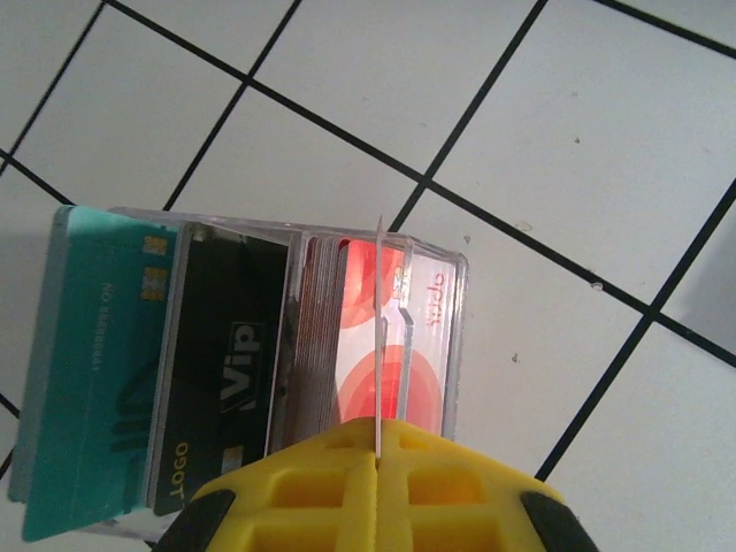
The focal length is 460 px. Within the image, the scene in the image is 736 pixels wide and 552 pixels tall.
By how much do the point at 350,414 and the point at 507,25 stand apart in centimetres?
16.9

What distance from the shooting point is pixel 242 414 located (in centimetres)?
15.2

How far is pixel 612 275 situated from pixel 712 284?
3.4 cm

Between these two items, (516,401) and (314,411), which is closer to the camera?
(314,411)

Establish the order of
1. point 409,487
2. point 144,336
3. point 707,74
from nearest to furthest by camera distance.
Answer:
point 409,487 → point 144,336 → point 707,74

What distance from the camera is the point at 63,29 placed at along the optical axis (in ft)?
0.795

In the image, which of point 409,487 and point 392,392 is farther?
point 392,392

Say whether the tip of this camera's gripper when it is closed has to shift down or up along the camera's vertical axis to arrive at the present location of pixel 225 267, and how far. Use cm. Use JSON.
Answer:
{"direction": "up", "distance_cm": 3.8}

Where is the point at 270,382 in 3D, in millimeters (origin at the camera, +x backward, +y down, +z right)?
(-162, 37, -34)

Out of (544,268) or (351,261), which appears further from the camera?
(544,268)

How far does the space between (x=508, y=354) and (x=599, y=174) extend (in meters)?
0.079

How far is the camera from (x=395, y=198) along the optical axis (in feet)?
0.632

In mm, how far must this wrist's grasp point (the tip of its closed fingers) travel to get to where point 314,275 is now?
59

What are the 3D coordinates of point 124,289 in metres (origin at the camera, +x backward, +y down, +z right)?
(-0.143, 0.003, -0.076)

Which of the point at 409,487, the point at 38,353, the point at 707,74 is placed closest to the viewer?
the point at 409,487

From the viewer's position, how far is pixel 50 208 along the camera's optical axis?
23.2 cm

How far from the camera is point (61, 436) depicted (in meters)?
0.130

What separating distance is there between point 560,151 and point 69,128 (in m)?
0.240

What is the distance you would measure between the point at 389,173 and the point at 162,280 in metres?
0.100

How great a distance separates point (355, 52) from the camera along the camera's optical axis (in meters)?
0.204

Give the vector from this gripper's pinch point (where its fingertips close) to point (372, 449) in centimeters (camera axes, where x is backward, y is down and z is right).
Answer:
(1.7, -0.5, 0.0)

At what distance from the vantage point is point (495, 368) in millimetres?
177

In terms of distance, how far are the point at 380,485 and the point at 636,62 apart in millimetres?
191

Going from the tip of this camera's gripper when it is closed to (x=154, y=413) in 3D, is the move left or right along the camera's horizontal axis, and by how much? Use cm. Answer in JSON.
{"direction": "left", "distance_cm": 6.3}

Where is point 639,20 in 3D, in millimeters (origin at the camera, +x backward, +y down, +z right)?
(-178, -102, 109)

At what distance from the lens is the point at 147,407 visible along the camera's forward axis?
0.492ft

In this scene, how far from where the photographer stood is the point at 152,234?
150 mm
